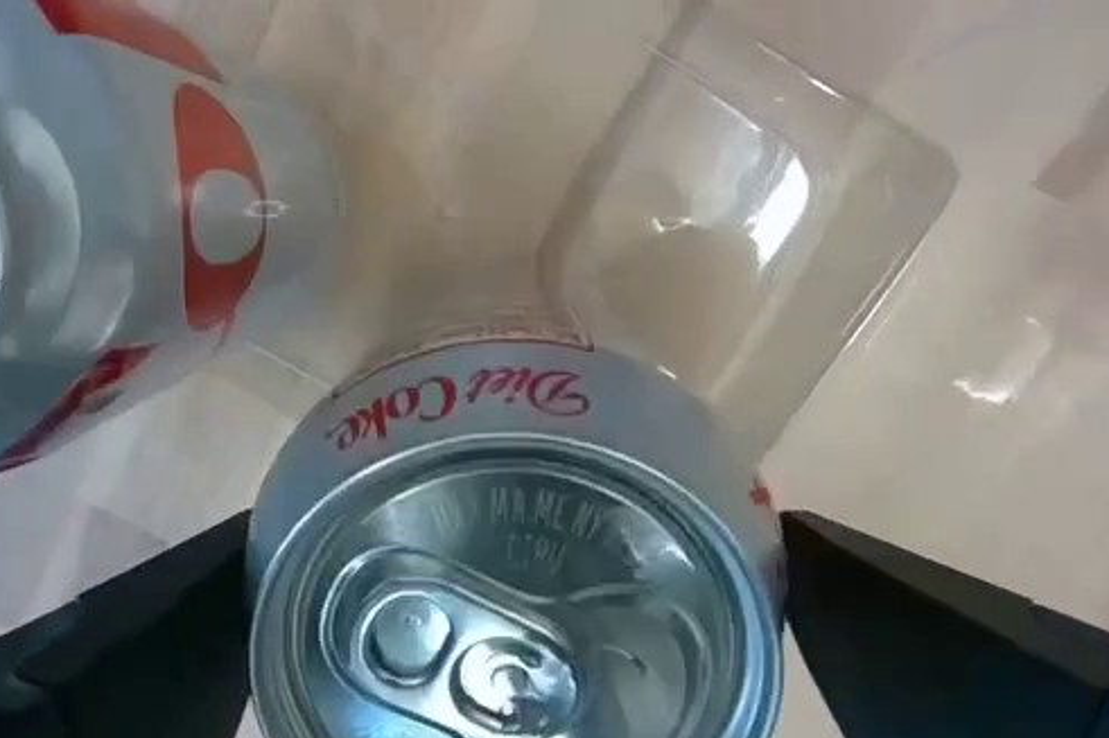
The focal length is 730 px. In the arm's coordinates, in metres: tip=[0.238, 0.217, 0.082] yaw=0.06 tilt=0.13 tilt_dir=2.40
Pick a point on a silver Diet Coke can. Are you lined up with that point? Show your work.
Silver Diet Coke can: at (513, 610)
Spot straight below the gripper: (532, 541)
Offset right in the picture ≈ -0.002 m
Offset up in the picture ≈ 0.006 m, after correcting for the viewing angle (in raw pixels, the point is below the landing spot)
Picture right, in the arm's axes = (cos(yaw), sin(yaw)) = (cos(0.06), sin(0.06)) = (0.998, 0.060)
Picture up, in the arm's axes = (-sin(yaw), cos(yaw)) = (-0.060, 0.998)
Move = offset right × picture right + offset up × picture up = -0.002 × (0.998, 0.060) + 0.006 × (-0.060, 0.998) = (-0.002, 0.006) m
Target = tip + move = (0.238, 0.217) + (-0.002, 0.006) = (0.236, 0.223) m
Distance to move = √((-0.002)² + 0.006²) = 0.006 m
Lined up (within 0.02 m)? 0.006 < 0.02, so yes
